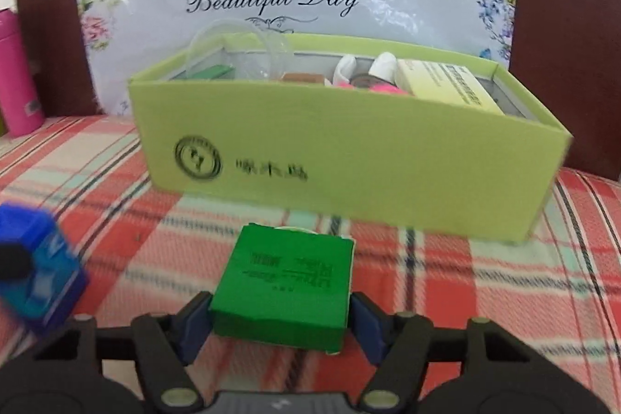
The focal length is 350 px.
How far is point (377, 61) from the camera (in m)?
0.277
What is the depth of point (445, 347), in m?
0.082
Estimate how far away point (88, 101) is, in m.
0.412
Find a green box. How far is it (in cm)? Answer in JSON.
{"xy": [285, 283], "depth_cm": 13.0}
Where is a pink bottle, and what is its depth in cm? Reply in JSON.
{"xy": [5, 56], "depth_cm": 32.8}
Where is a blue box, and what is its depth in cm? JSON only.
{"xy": [43, 300], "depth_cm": 14.3}
